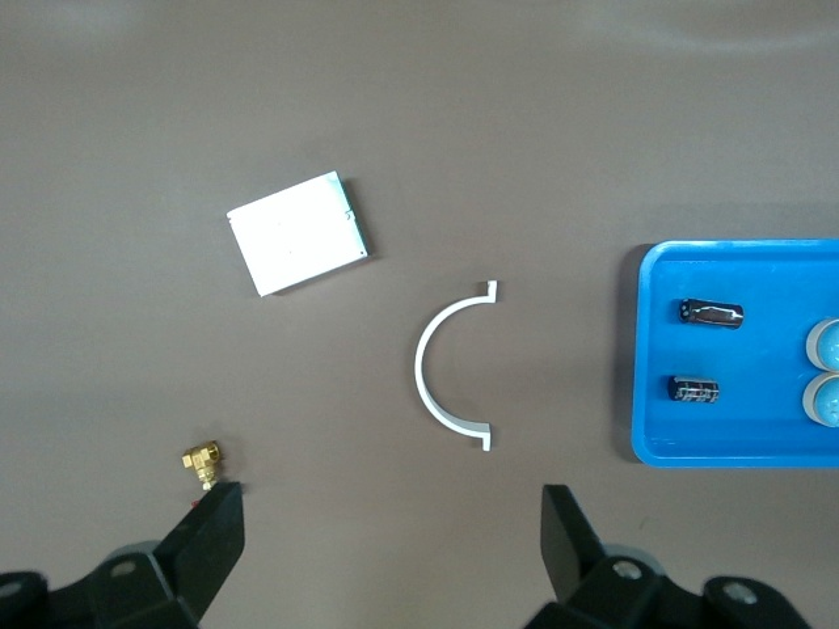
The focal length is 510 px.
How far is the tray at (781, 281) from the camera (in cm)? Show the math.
Real size ≈ 25.9 cm
Edge pixels: (735, 241), (735, 465)
Size in the image = 465 − 241 = 224 px
Distance = focal length × real size / size in the image = 510 × 25.9 / 224 = 59.0 cm
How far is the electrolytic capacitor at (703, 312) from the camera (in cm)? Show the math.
Real size ≈ 7.1 cm
Edge pixels: (679, 309), (744, 317)
Size in the image = √((744 − 679)² + (317 − 309)²) = 65 px
Distance = focal length × real size / size in the image = 510 × 7.1 / 65 = 55.7 cm
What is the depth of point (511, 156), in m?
0.58
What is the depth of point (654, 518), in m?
0.63
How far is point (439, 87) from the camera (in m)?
0.57
